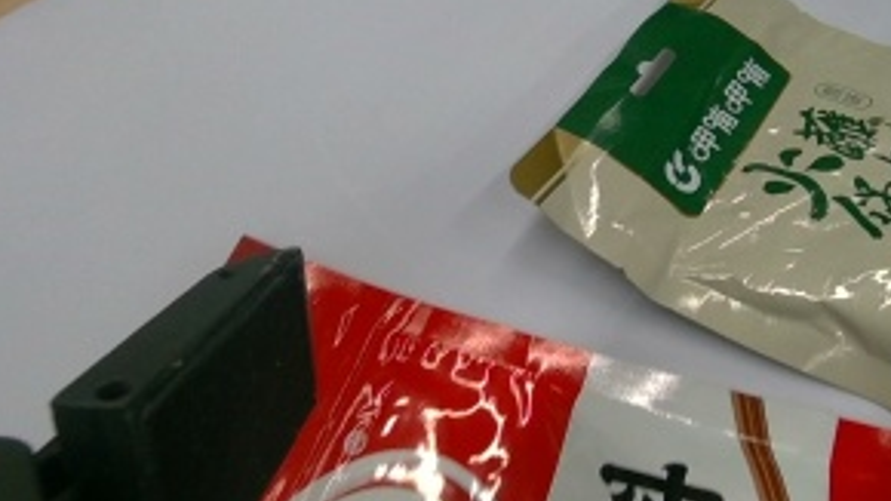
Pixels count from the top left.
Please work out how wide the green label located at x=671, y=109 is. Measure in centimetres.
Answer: 4.8 cm.
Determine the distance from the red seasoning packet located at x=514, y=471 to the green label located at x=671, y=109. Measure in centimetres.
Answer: 11.4 cm.
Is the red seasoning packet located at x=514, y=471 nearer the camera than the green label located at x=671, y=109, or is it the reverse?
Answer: The red seasoning packet.
